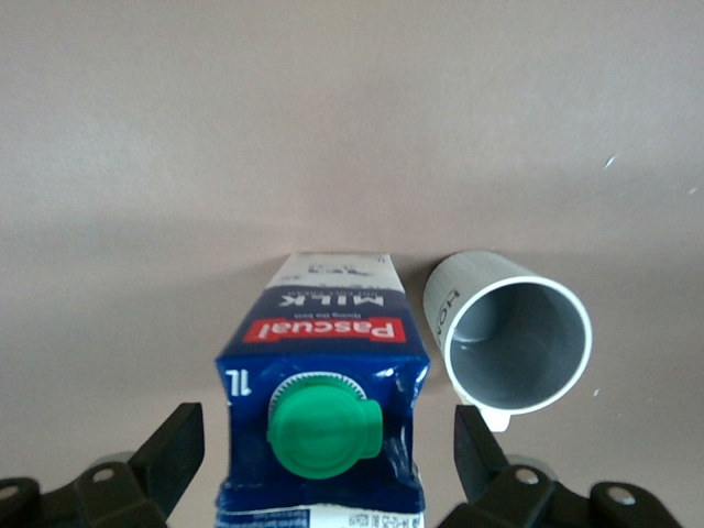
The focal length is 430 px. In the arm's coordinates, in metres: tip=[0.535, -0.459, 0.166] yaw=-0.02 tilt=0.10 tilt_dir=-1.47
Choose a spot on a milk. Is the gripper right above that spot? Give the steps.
Milk: pixel (325, 329)
Spot straight below the gripper: (328, 429)
Offset right in the picture ≈ 0.000 m
Offset up in the picture ≈ 0.039 m
Picture right, in the arm's axes = (cos(yaw), sin(yaw)) = (cos(-0.02), sin(-0.02)) = (1.000, -0.020)
Picture up, in the arm's axes = (-sin(yaw), cos(yaw)) = (0.020, 1.000)
Move = offset right × picture right + offset up × picture up = 0.000 × (1.000, -0.020) + 0.039 × (0.020, 1.000) = (0.001, 0.039) m
Target = tip + move = (0.535, -0.459) + (0.001, 0.039) = (0.536, -0.420) m
Length of the move = √(0.001² + 0.039²) = 0.039 m
Lined up (within 0.02 m)? 0.039 ≥ 0.02, so no
